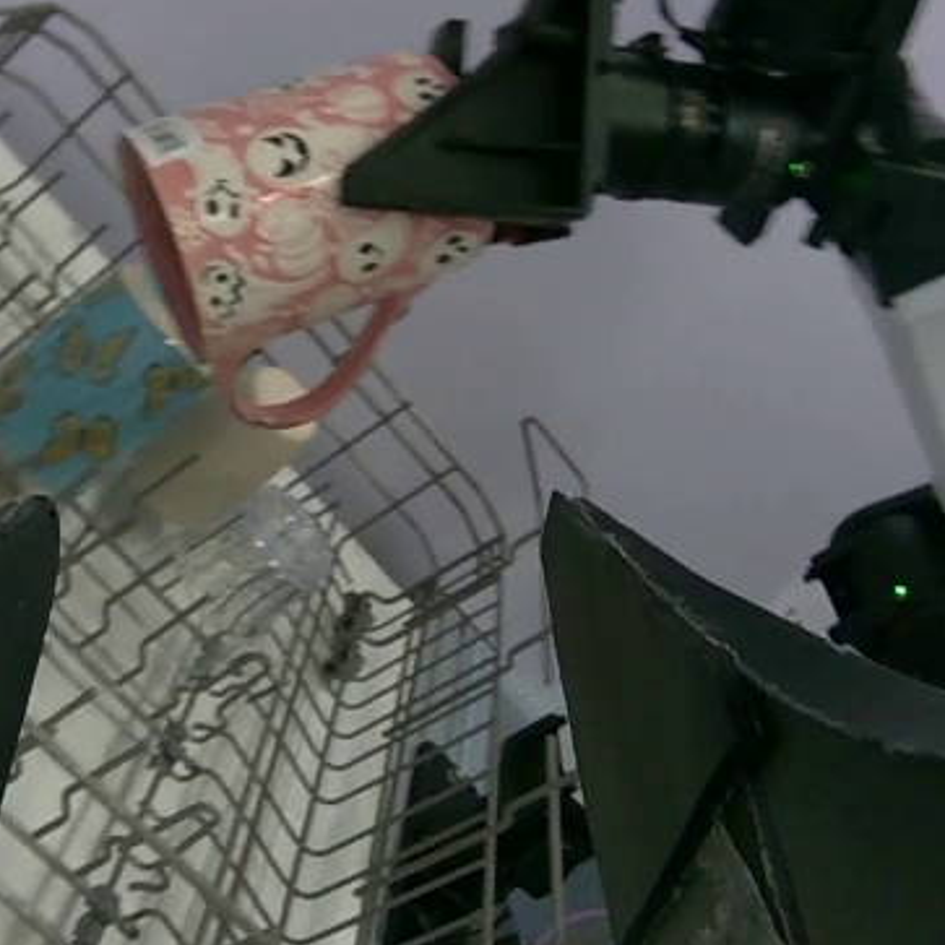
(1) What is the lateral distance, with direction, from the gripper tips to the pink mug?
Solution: left 1.9 cm
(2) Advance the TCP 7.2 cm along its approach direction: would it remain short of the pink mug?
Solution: yes
